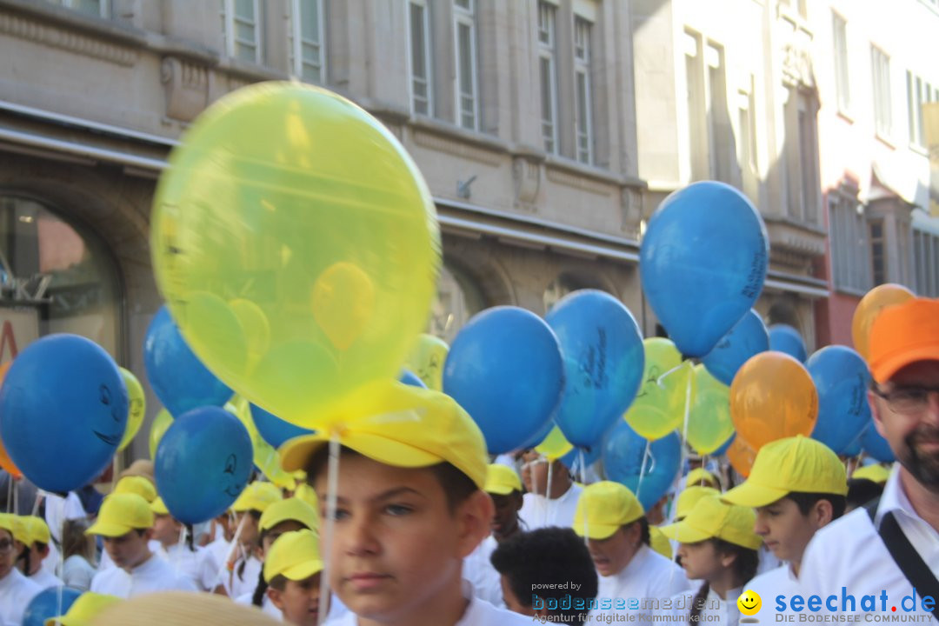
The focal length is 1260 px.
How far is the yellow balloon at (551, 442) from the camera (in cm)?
699.2
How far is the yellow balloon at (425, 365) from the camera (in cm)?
692.6
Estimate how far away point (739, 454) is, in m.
7.529
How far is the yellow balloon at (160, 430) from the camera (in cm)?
744.1
